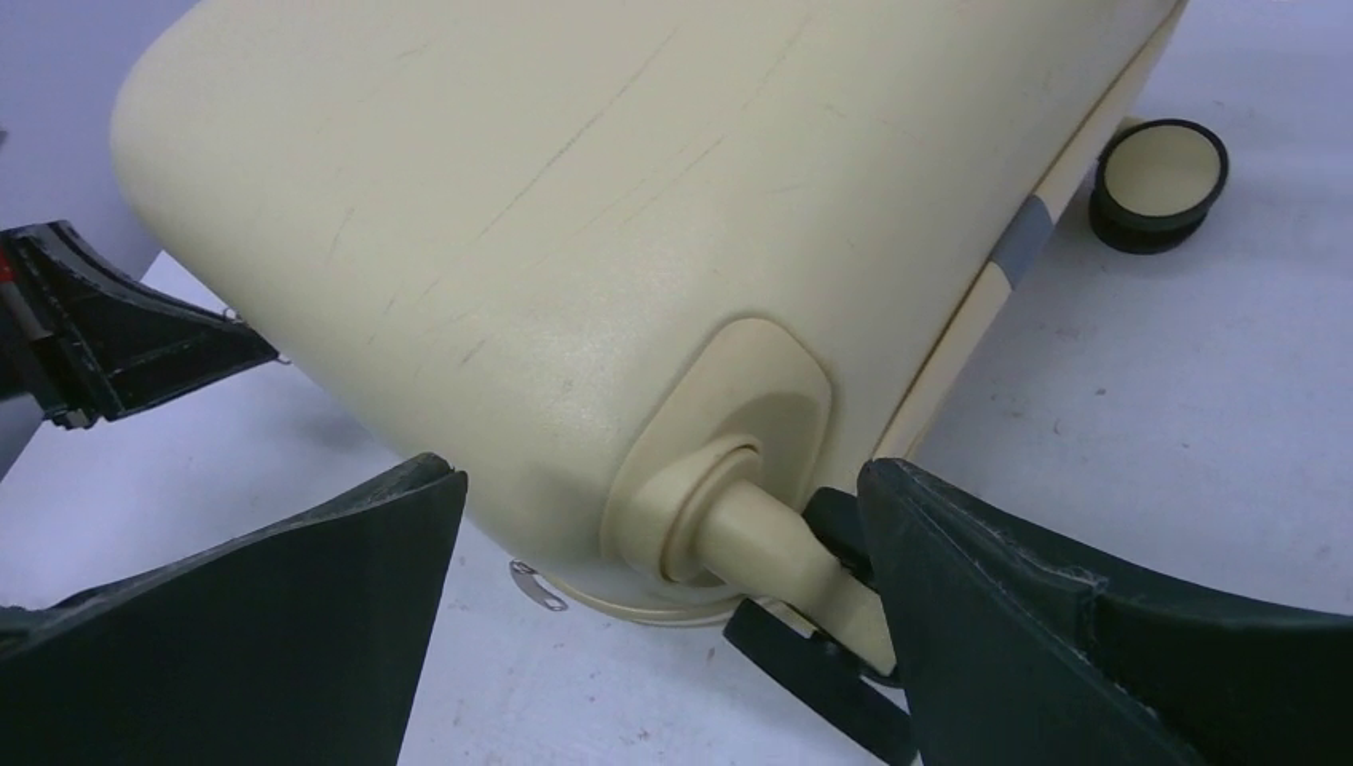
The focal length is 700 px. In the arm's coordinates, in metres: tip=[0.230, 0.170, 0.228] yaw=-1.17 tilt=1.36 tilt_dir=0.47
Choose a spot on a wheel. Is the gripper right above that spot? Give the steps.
Wheel: at (1162, 171)
Going straight down, the gripper lands at: (680, 489)
Offset right in the image ≈ 0.200 m
Offset up in the image ≈ 0.199 m
Image right, in the arm's axes = (cos(yaw), sin(yaw)) = (cos(-1.17), sin(-1.17)) = (0.390, -0.921)
Image up, in the arm's axes = (-sin(yaw), cos(yaw)) = (0.921, 0.390)
Move = offset right × image right + offset up × image up = 0.200 × (0.390, -0.921) + 0.199 × (0.921, 0.390) = (0.261, -0.107) m
Target = tip + move = (0.230, 0.170) + (0.261, -0.107) = (0.491, 0.063) m
Length of the move = √(0.261² + (-0.107)²) = 0.282 m
Lined up (within 0.02 m)? 0.282 ≥ 0.02, so no
